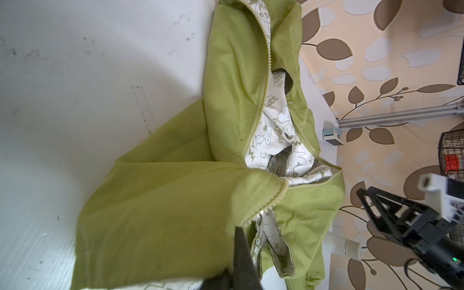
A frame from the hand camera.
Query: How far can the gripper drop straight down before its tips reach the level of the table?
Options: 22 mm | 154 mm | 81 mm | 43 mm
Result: 154 mm
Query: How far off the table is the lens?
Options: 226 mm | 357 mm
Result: 226 mm
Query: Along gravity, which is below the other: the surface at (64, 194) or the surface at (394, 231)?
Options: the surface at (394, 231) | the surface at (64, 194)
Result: the surface at (64, 194)
